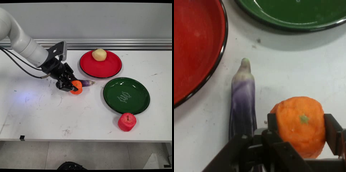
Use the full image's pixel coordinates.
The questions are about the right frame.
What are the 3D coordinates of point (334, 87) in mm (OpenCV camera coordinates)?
(96, 2, 280)

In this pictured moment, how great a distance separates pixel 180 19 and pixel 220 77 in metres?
0.110

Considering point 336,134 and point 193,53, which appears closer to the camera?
point 336,134

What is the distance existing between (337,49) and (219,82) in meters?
0.166

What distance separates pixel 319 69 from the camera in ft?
0.948

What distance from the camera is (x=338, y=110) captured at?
0.270 meters

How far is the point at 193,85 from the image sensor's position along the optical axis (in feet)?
0.840

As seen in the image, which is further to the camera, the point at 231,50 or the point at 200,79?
the point at 231,50

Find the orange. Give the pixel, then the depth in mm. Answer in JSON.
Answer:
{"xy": [302, 125], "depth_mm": 164}

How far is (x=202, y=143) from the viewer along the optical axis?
266mm

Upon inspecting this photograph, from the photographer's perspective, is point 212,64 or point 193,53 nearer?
point 212,64

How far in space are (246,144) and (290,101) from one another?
67mm

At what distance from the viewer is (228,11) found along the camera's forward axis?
32.8cm

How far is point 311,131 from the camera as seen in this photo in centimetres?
16.1

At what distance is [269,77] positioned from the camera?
28.9 centimetres

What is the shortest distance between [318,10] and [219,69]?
0.549 feet

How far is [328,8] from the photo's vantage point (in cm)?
31.8

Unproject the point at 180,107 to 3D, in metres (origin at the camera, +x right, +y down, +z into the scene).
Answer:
(-0.102, 0.028, 0.282)
